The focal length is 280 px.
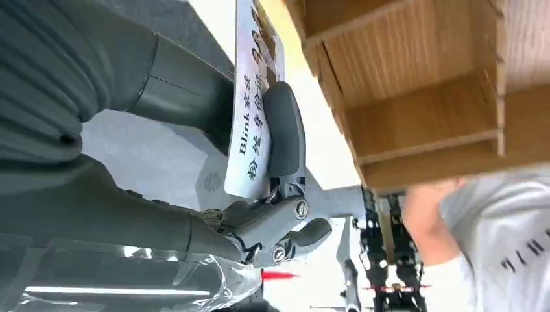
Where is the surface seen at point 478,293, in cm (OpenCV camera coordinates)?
(50.4, 33.5, 68.7)

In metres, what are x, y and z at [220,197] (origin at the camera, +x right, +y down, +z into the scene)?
(-0.229, 0.164, 1.177)

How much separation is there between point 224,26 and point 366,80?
0.136 m

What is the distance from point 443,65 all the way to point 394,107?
4.5 cm

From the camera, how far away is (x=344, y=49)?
0.699 ft

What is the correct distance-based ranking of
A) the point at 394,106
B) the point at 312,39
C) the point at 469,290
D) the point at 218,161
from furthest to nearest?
1. the point at 218,161
2. the point at 469,290
3. the point at 394,106
4. the point at 312,39

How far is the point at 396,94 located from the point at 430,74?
0.028 metres

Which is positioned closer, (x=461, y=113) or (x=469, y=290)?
(x=461, y=113)

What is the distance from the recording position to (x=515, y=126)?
8.02 inches

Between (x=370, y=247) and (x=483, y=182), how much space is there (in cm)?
132.1

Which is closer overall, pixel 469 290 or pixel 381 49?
pixel 381 49

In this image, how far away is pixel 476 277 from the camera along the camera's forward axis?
2.293 feet

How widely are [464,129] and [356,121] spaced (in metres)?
0.079

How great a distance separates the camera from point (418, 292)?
1.742 meters

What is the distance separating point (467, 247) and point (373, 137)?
28.11 inches

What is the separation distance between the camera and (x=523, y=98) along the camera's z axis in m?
0.209

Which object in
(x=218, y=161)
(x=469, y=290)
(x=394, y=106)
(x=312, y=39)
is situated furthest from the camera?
(x=218, y=161)

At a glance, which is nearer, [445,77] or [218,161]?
[445,77]

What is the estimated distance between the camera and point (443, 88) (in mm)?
217

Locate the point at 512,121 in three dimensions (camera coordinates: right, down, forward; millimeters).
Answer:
(176, -27, 206)

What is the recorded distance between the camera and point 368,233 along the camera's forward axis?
201.6 centimetres

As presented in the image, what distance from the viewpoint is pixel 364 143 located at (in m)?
0.227

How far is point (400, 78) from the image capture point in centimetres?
22.3
